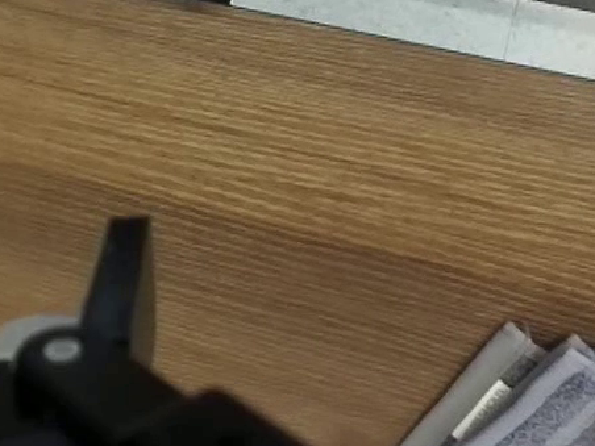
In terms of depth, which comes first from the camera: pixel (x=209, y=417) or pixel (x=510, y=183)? It's pixel (x=209, y=417).
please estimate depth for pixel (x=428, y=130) About 50.1 cm from the camera.
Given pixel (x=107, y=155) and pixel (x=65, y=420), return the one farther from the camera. The farther one is pixel (x=107, y=155).
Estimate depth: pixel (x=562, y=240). Pixel (x=562, y=240) sits about 50.7 cm away.
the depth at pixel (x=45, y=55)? 51.1 cm from the camera.
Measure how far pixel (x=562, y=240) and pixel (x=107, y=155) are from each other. They're about 24.5 cm apart.
